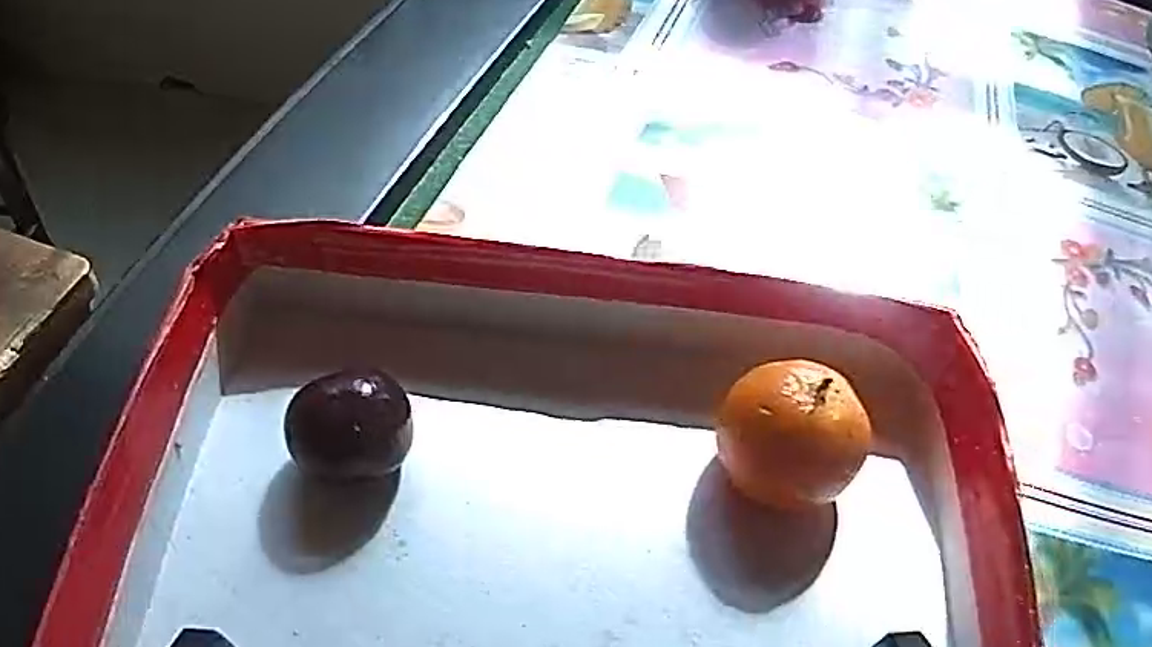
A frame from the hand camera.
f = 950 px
To have a horizontal scan of the image reach the orange @ column 789, row 426 only after the dark red fruit @ column 345, row 426, should it begin at the left or right edge? left
If a tool sweeps the orange @ column 789, row 426 rightward in the camera image, does the orange @ column 789, row 426 get closer to the dark red fruit @ column 345, row 426? no
